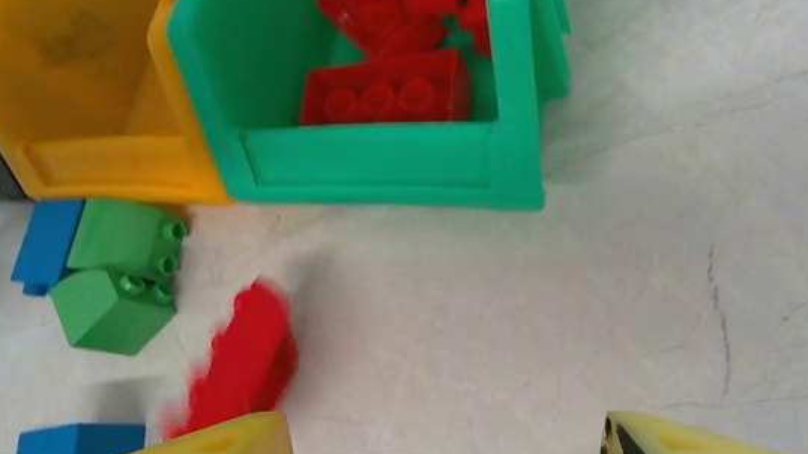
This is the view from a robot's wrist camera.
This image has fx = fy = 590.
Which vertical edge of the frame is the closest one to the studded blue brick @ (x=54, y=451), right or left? left
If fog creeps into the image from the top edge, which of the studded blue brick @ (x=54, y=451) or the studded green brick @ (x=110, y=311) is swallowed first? the studded green brick
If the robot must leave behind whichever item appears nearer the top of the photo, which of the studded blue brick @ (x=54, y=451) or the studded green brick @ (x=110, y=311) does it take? the studded blue brick
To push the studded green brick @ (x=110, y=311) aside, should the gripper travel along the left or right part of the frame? left
